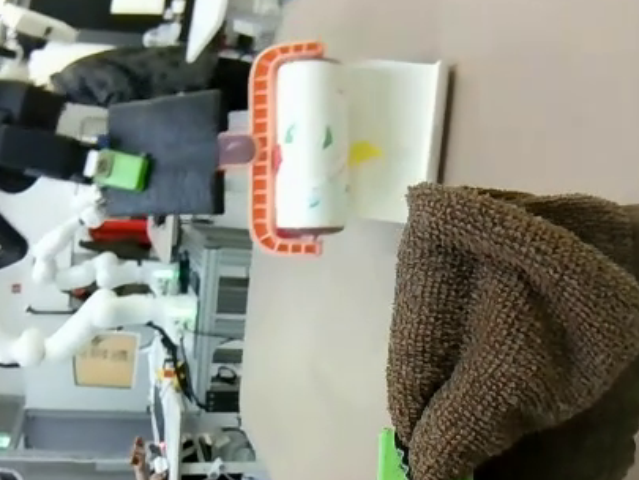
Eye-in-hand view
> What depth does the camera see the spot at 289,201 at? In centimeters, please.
34.1 cm
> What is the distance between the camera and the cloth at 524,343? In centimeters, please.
10.8 cm
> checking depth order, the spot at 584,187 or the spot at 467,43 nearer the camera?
The spot at 584,187
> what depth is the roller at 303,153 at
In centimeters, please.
33.8 cm
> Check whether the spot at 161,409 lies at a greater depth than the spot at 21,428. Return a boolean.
False
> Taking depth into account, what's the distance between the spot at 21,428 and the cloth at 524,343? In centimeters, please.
547.2 cm
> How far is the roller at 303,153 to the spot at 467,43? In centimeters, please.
12.6 cm
